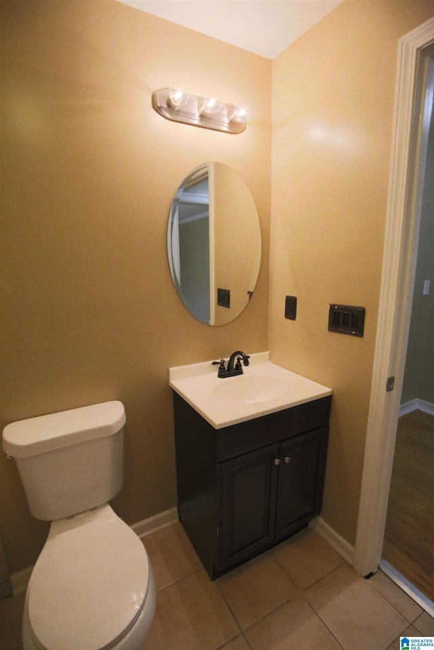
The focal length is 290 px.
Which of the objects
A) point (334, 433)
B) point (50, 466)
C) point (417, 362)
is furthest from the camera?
point (417, 362)

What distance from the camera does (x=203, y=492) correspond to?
129cm

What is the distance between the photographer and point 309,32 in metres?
1.31

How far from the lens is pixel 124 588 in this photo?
0.89m

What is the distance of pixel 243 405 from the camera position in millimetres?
1218

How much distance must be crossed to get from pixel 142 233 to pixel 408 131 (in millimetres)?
1108

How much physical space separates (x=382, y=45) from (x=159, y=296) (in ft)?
4.31

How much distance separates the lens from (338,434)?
54.7 inches

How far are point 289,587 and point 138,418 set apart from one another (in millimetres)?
1034

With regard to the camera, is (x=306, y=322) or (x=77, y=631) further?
(x=306, y=322)

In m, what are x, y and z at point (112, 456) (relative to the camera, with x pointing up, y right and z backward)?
(-0.57, -0.45, -1.23)

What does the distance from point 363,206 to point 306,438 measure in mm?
1055

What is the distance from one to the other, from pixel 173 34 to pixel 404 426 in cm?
314

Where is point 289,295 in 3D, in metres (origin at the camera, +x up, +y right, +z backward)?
(0.17, 0.41, -1.61)

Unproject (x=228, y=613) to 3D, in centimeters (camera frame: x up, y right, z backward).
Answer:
(-121, 5, -120)

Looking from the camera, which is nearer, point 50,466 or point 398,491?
point 50,466

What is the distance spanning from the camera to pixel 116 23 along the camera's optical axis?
3.88 feet

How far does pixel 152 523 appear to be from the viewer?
159cm

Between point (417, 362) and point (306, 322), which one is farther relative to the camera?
point (417, 362)

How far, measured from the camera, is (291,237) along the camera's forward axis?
1545 millimetres

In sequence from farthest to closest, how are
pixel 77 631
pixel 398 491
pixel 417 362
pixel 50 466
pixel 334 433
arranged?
pixel 417 362 > pixel 398 491 > pixel 334 433 > pixel 50 466 > pixel 77 631

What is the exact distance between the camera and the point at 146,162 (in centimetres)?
131

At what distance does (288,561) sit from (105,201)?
1.92 meters
